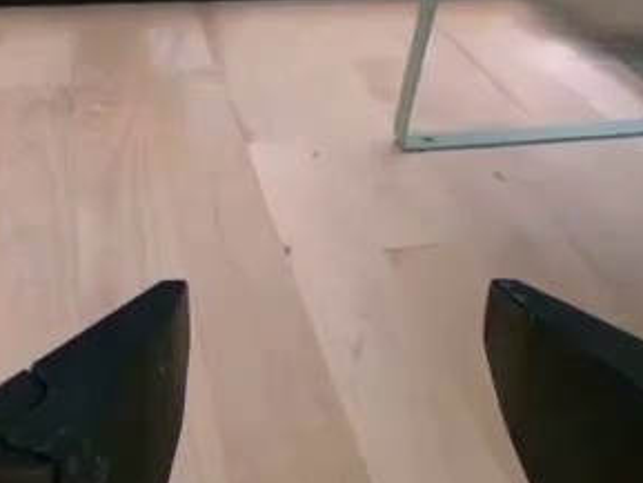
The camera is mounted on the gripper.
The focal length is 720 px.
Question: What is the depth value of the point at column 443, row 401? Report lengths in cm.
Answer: ~28.3 cm

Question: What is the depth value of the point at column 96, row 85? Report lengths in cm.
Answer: ~43.9 cm

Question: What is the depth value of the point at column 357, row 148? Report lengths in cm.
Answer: ~41.2 cm

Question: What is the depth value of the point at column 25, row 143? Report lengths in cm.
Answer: ~38.2 cm

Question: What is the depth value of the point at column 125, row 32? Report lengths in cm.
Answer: ~50.2 cm

